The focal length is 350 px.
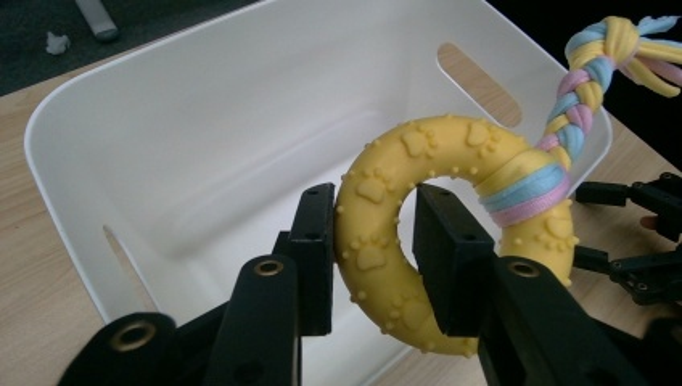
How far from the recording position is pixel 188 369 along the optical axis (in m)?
0.061

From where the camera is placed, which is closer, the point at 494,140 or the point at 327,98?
the point at 494,140

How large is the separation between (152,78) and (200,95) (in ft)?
0.110

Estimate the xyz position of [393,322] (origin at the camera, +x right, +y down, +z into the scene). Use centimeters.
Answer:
(1.3, 3.2, 8.6)

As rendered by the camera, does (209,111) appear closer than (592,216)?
Yes

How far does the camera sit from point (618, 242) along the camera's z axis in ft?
1.102

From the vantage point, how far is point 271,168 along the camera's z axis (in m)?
0.309

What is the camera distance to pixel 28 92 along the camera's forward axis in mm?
316

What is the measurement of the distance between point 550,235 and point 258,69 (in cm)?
20.3

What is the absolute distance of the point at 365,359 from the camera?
0.263 metres

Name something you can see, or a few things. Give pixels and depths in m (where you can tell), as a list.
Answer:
- yellow ring toy (369,225)
- braided pastel rope (583,87)
- open white bin (201,121): 0.230 m

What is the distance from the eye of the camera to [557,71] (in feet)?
0.690

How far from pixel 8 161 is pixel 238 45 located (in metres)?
0.237

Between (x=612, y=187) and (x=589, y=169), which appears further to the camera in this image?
(x=612, y=187)

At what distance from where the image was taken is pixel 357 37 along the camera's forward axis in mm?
271

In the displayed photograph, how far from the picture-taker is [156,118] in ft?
0.667

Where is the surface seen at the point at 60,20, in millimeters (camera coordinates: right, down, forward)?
(-919, -567, 1134)

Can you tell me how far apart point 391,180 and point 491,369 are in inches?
1.80
